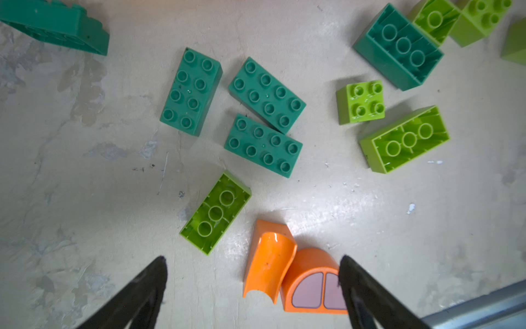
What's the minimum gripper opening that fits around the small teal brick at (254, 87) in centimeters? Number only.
3.3

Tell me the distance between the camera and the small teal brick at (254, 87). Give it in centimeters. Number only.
15.9

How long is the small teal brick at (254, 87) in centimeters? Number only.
6.2

